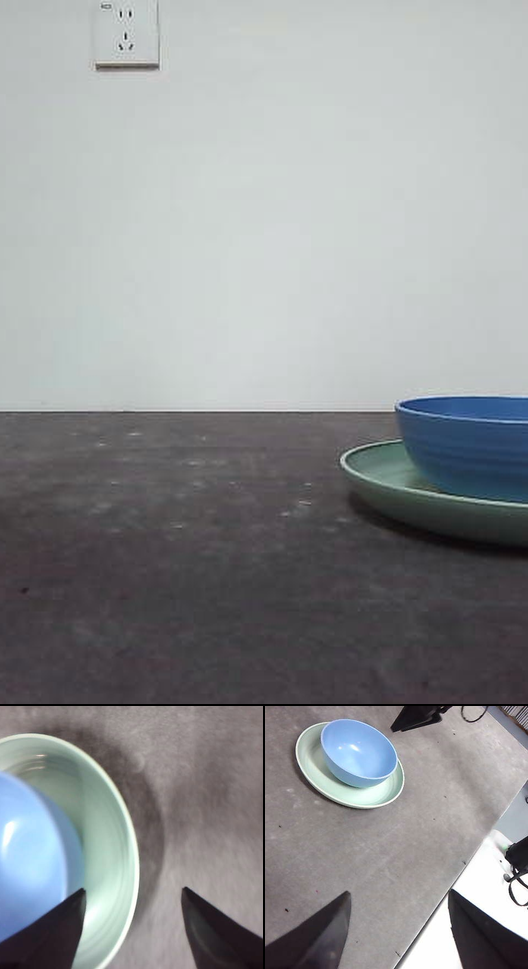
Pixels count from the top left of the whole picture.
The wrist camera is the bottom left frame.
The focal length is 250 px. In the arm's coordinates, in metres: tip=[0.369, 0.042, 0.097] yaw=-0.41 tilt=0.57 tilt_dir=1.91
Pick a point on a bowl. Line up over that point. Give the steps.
Bowl: at (1, 865)
Going straight down, the gripper lands at: (169, 879)
Error right in the image ~ -0.159 m
Error up in the image ~ 0.005 m
Image right, in the arm's axes = (cos(yaw), sin(yaw)) = (cos(-0.41), sin(-0.41)) = (0.917, -0.399)
Image up, in the arm's axes = (-sin(yaw), cos(yaw)) = (0.399, 0.917)
Move = error right * image right + error up * image up = -0.159 * (0.917, -0.399) + 0.005 * (0.399, 0.917) = (-0.144, 0.068) m
Target = tip + move = (0.369, 0.042) + (-0.144, 0.068) = (0.225, 0.110) m
Distance to move = sqrt((-0.144)**2 + 0.068**2) = 0.159 m
Lined up already (within 0.02 m)? 0.159 >= 0.02, so no
